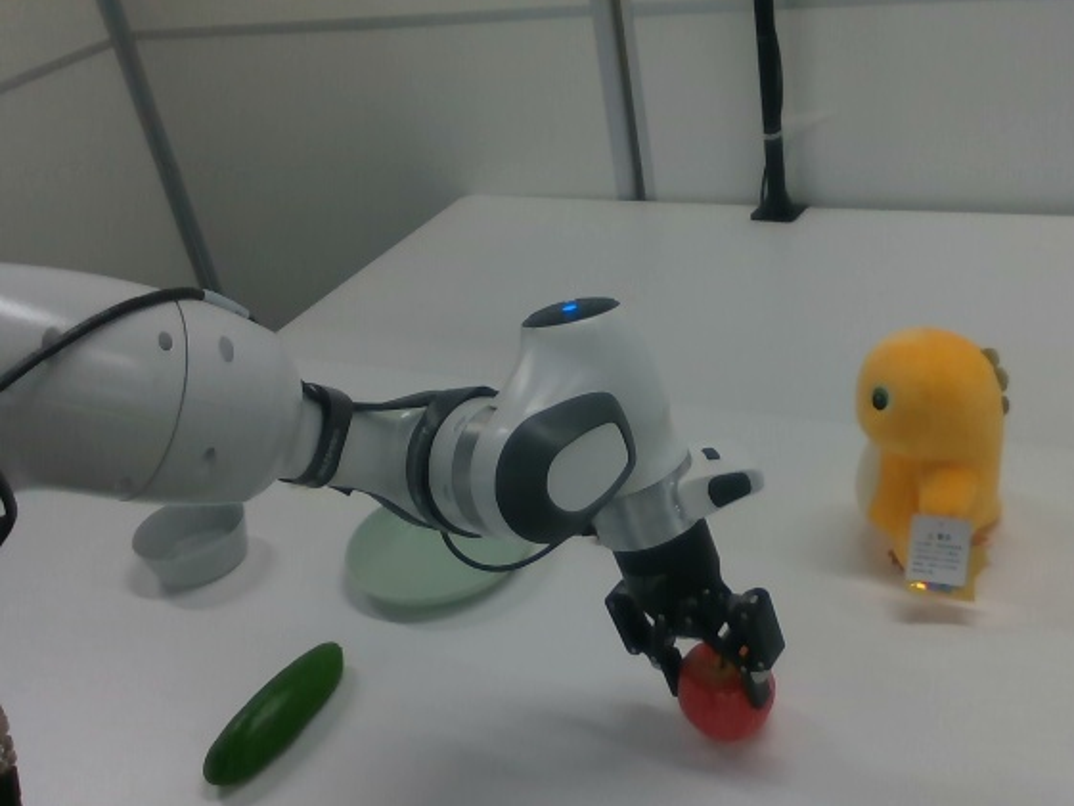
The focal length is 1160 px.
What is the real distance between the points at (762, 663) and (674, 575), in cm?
9.9
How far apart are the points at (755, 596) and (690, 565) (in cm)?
5.6
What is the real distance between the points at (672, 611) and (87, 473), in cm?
46.8
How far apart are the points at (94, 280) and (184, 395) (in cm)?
6.9
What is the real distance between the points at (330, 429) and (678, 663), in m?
0.366
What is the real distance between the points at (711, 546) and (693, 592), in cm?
3.7
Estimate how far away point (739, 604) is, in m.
0.862
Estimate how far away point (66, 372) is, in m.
0.524
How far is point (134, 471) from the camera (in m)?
0.561
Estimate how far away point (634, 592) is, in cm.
86.9
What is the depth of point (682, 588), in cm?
85.2
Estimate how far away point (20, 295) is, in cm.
52.2
